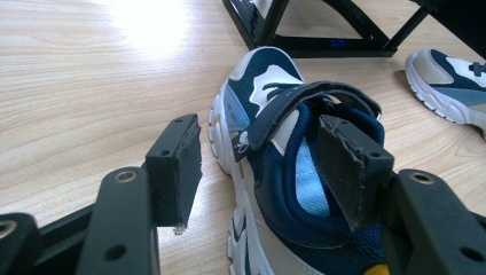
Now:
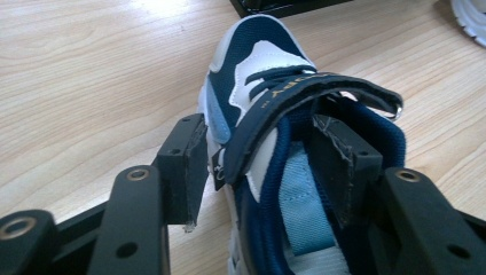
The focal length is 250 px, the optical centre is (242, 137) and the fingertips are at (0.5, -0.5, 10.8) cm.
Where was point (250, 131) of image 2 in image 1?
[277, 109]
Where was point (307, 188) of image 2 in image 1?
[309, 169]
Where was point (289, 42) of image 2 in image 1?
[293, 71]
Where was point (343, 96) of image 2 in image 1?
[339, 102]
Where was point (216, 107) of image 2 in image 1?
[236, 103]
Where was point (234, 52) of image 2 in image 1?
[252, 68]
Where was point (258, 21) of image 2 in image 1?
[271, 51]
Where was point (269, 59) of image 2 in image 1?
[280, 78]
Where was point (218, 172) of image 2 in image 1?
[239, 148]
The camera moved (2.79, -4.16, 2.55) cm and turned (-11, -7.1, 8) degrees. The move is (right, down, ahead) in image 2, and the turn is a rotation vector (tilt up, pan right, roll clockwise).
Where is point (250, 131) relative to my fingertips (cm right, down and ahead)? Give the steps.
Same point in image 1: (277, 109)
Lens distortion: small
With the camera's turn undone = (277, 109) rotated by (11, 7.1, -8) degrees = (303, 50)
Shift in y = 50 - 131 = -81 px
Pixels from centre = 50 - 137 = -87 px
Depth = (focal length * move down - pixels from centre * move ahead) / shift = (250 * (-4.16) - (-87) * 2.55) / (-81) = (-1040 - (-221.85)) / (-81) = -818.15 / (-81) = 10.1 cm
Right of the camera = (x - centre x) * depth / focal length = (250 - 242) * 10.1 / 250 = 0.3 cm
Down from the camera = (y - centre y) * depth / focal length = (131 - 137) * 10.1 / 250 = -0.2 cm
Offset = (right, down, depth) - fingertips = (0.3, -0.2, 10.1) - (0.5, -0.5, 10.8) = (-0.2, 0.3, -0.7) cm
Would the fingertips close on that exact spot? yes
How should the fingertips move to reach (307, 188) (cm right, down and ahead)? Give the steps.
Same point in image 1: (309, 169)
Lens distortion: small
With the camera's turn undone = (309, 169) rotated by (11, 7.1, -8) degrees = (344, 109)
Shift in y = 109 - 188 = -79 px
Pixels from centre = 109 - 137 = -28 px
Depth = (focal length * move down - pixels from centre * move ahead) / shift = (250 * (-4.16) - (-28) * 2.55) / (-79) = (-1040 - (-71.4)) / (-79) = -968.6 / (-79) = 12.3 cm
Right of the camera = (x - centre x) * depth / focal length = (307 - 242) * 12.3 / 250 = 3.2 cm
Down from the camera = (y - centre y) * depth / focal length = (188 - 137) * 12.3 / 250 = 2.5 cm
Offset = (right, down, depth) - fingertips = (3.2, 2.5, 12.3) - (0.5, -0.5, 10.8) = (2.7, 3.0, 1.5) cm
Would the fingertips close on that exact spot? no
